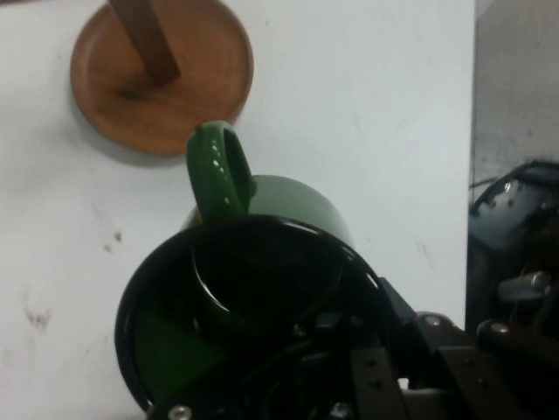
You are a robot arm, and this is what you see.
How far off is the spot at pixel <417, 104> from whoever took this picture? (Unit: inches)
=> About 17.1 inches
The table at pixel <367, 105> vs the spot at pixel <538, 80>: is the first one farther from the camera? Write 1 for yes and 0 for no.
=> 0
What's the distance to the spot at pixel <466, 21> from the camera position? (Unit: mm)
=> About 458 millimeters
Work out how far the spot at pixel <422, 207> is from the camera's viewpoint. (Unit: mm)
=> About 415 millimeters
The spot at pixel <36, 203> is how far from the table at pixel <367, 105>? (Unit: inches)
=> About 10.9 inches
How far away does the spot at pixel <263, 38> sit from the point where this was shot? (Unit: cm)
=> About 44.7 centimeters
